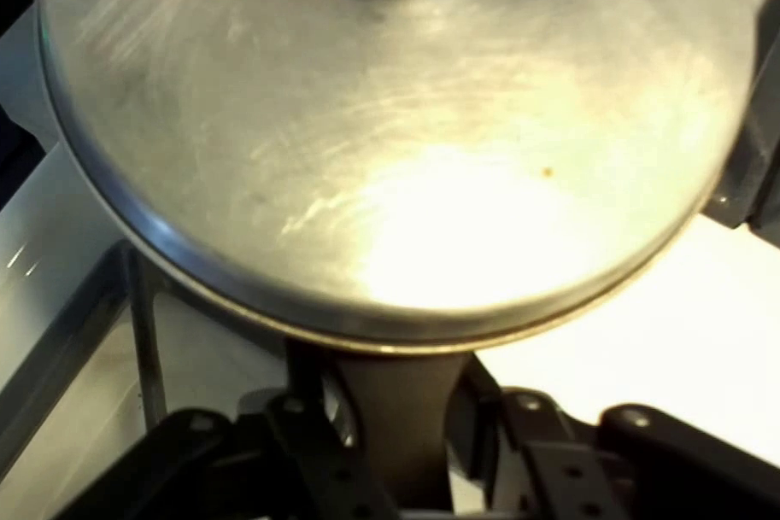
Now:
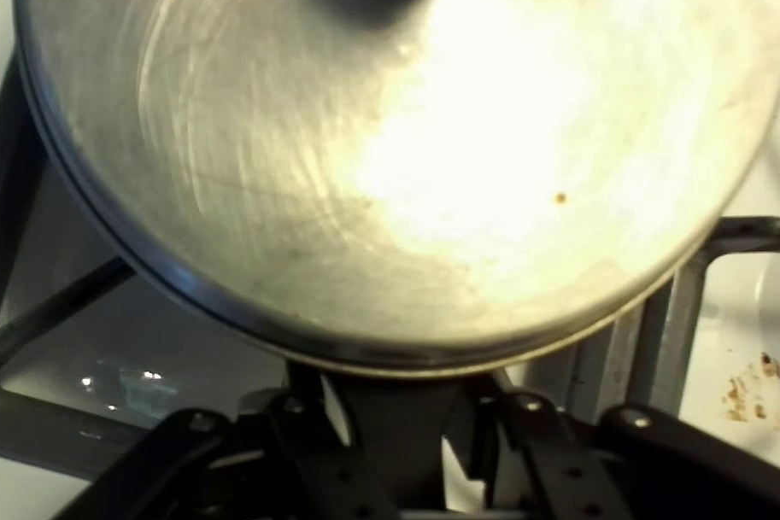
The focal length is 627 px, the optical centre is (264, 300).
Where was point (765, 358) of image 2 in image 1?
out of view
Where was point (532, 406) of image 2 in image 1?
on the gripper
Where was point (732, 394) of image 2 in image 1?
out of view
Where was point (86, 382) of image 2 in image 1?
out of view
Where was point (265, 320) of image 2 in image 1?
moved
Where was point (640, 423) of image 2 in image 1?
on the gripper
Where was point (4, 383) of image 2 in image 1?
out of view
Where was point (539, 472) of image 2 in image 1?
on the gripper
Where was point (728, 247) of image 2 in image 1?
out of view
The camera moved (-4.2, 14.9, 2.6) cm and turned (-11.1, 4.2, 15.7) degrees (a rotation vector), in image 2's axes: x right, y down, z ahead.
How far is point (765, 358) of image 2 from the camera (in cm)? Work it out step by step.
Match in image 1: out of view, so can't triangulate
Depth by eye ≈ 25.2 cm
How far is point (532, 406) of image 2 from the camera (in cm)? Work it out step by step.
Match in image 1: it moves with the camera, so can't triangulate
Depth by eye ≈ 12.6 cm
